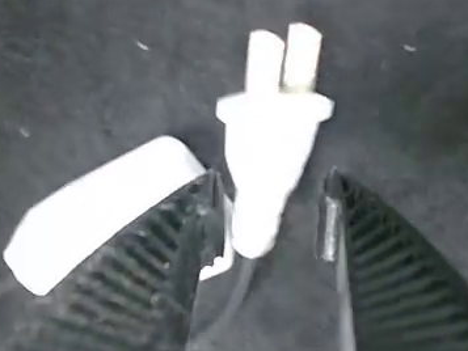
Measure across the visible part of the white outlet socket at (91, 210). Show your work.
Real size ≈ 5.3 cm
Endpoints: (12, 271), (180, 142)
Apparent size = √((180 − 12)² + (271 − 142)²) = 212 px
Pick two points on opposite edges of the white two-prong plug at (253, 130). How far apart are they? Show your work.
Real size ≈ 2.3 cm
Endpoints: (217, 114), (308, 155)
Apparent size = √((308 − 217)² + (155 − 114)²) = 100 px
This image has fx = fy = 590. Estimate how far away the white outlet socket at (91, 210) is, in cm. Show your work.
Distance from the camera = focal length × real size ÷ apparent size = 590 × 5.3 ÷ 212 = 14.8 cm
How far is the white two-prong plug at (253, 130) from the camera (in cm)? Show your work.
Distance from the camera = focal length × real size ÷ apparent size = 590 × 2.3 ÷ 100 = 13.6 cm
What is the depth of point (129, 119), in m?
0.140
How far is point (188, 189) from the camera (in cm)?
12.5
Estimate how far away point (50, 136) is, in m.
0.143
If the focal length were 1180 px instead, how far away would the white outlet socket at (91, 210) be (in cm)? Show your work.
Distance from the camera = focal length × real size ÷ apparent size = 1180 × 5.3 ÷ 212 = 29.5 cm
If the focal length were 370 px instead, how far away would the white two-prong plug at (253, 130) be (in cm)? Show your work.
Distance from the camera = focal length × real size ÷ apparent size = 370 × 2.3 ÷ 100 = 8.5 cm
